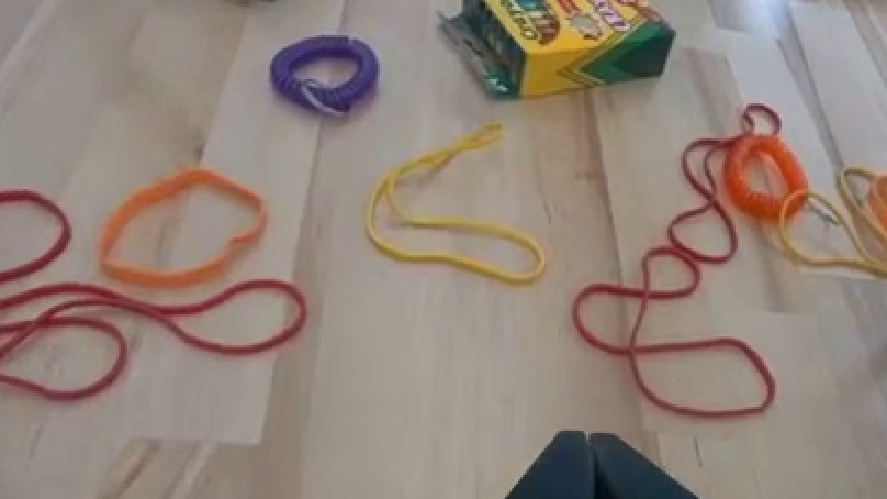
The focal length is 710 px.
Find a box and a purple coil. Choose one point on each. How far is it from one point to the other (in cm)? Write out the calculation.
Box: pixel (558, 29), depth ≈ 37.1 cm
Purple coil: pixel (308, 93), depth ≈ 33.8 cm
Gap in the image plane ≈ 12.9 cm
Depth gap = 37.1 - 33.8 = 3.3 cm
Distance = √(gap in the image plane² + depth gap²) = √(12.9² + 3.3²) = 13.3 cm
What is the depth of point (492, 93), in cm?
37.2
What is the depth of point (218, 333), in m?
0.261
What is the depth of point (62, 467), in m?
0.223
